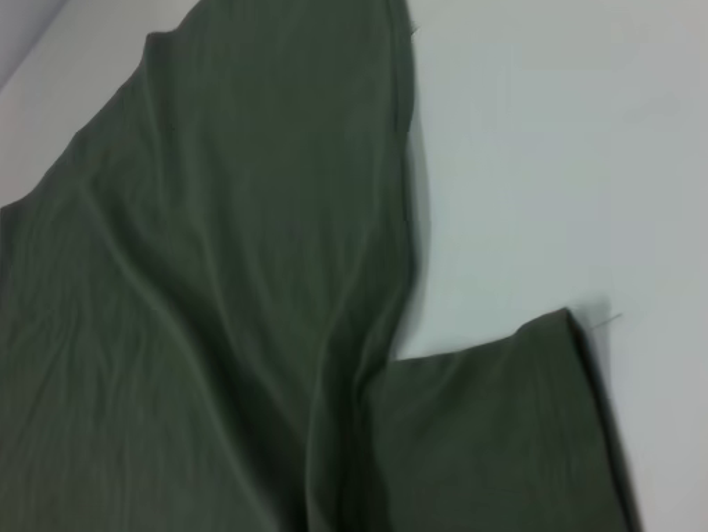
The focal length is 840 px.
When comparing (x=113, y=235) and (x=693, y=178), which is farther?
(x=113, y=235)

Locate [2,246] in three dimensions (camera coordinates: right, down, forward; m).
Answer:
(-0.328, -0.018, 0.790)

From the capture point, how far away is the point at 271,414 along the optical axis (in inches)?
14.35

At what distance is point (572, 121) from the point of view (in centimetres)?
31.3

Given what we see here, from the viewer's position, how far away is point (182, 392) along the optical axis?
1.426 ft

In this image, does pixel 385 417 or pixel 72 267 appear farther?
pixel 72 267

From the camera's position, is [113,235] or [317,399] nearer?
[317,399]

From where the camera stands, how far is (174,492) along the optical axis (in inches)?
15.89

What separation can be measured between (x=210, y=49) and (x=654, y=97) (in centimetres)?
40.4

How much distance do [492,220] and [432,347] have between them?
54 mm

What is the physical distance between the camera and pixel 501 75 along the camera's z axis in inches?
14.00

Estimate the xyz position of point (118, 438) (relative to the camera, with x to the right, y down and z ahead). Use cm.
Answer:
(-13.2, 9.7, 47.2)

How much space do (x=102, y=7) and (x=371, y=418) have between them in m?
0.732

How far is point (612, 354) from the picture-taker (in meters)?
0.258

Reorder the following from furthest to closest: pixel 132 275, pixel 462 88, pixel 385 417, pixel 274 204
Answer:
pixel 132 275 → pixel 274 204 → pixel 462 88 → pixel 385 417

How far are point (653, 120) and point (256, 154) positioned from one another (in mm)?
264

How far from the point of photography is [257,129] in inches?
20.01

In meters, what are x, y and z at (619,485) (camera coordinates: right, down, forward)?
(0.075, 0.062, 0.239)

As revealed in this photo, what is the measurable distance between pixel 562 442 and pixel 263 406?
6.18 inches

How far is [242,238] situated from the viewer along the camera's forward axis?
0.461 meters

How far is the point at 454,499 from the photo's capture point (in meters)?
0.276

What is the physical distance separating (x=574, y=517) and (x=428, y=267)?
0.124 meters

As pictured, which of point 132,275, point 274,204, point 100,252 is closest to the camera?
point 274,204
